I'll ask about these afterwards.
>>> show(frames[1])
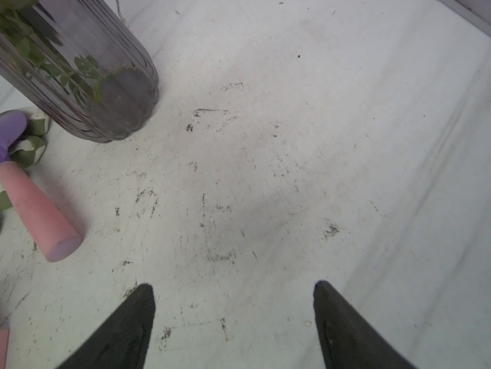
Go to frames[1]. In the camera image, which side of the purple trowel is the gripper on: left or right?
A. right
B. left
A
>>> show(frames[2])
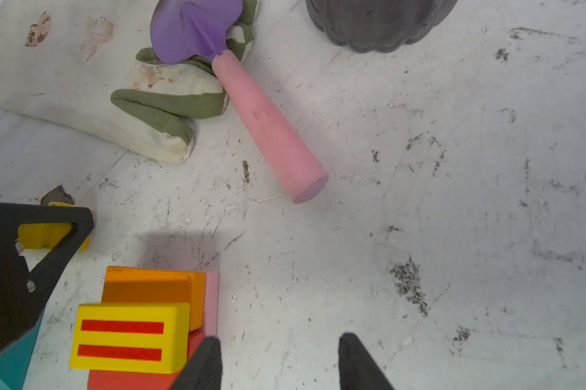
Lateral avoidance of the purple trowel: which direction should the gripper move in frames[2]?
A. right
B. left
A
